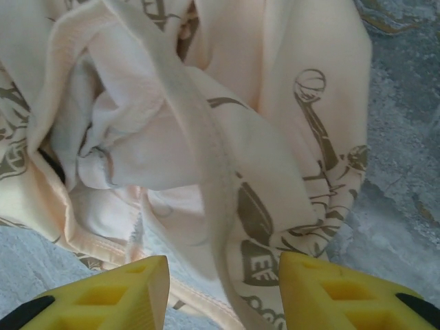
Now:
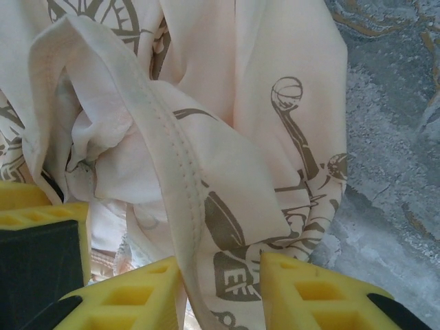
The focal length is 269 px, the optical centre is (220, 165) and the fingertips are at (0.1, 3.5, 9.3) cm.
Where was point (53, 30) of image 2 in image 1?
[85, 10]
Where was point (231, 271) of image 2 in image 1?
[258, 258]
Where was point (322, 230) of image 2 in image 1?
[342, 218]
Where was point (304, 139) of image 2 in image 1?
[324, 131]
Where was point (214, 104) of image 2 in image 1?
[239, 93]
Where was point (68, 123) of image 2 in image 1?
[84, 105]
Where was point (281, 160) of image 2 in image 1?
[302, 150]
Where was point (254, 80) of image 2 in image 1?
[282, 71]
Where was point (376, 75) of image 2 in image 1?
[393, 71]
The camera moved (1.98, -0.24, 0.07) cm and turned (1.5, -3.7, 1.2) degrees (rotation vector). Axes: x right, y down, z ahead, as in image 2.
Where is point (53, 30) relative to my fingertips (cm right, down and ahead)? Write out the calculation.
Match in image 1: (85, 10)
Lens distortion: small
Corrected for the turn = (85, 10) rotated by (-1.5, 3.7, -1.2) degrees = (105, 26)
Disparity in x = 105 - 53 = 52 px
Pixels from centre = 105 - 220 = -115 px
Depth = (focal length * move right - pixels from centre * move ahead) / disparity = (269 * 1.98 - (-115) * 0.07) / 52 = (532.62 - (-8.05)) / 52 = 540.67 / 52 = 10.4 cm
Right of the camera = (x - centre x) * depth / focal length = (53 - 220) * 10.4 / 269 = -6.5 cm
Down from the camera = (y - centre y) * depth / focal length = (30 - 165) * 10.4 / 269 = -5.2 cm
From the fingertips = (right, down, depth) - fingertips = (-6.5, -5.2, 10.4) - (0.1, 3.5, 9.3) = (-6.6, -8.7, 1.1) cm
Between the fingers? no
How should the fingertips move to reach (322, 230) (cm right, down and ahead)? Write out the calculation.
Match in image 1: (342, 218)
Lens distortion: small
Corrected for the turn = (342, 218) rotated by (-1.5, 3.7, -1.2) degrees = (366, 224)
Disparity in x = 366 - 322 = 44 px
Pixels from centre = 366 - 220 = 146 px
Depth = (focal length * move right - pixels from centre * move ahead) / disparity = (269 * 1.98 - 146 * 0.07) / 44 = (532.62 - 10.22) / 44 = 522.4 / 44 = 11.9 cm
Right of the camera = (x - centre x) * depth / focal length = (322 - 220) * 11.9 / 269 = 4.5 cm
Down from the camera = (y - centre y) * depth / focal length = (230 - 165) * 11.9 / 269 = 2.9 cm
From the fingertips = (right, down, depth) - fingertips = (4.5, 2.9, 11.9) - (0.1, 3.5, 9.3) = (4.4, -0.6, 2.6) cm
Between the fingers? no
